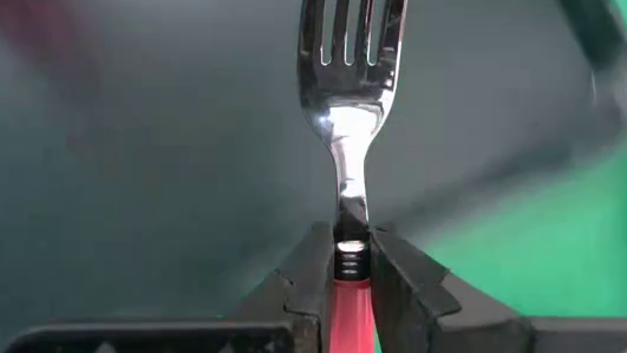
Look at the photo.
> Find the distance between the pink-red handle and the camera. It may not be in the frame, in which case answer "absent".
10.0 centimeters.
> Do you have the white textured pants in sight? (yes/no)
No.
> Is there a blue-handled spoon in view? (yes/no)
No.
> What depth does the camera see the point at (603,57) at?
30.3 centimeters.
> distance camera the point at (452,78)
28.9 centimeters.
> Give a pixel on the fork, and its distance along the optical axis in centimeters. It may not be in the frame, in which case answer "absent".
(350,98), 10.9 centimeters
